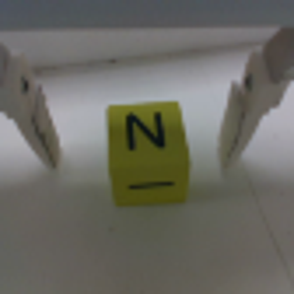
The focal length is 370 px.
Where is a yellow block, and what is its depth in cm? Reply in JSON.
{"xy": [148, 152], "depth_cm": 14.9}
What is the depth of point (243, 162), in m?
0.192
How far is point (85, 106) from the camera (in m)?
0.216
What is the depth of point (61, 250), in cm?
16.4
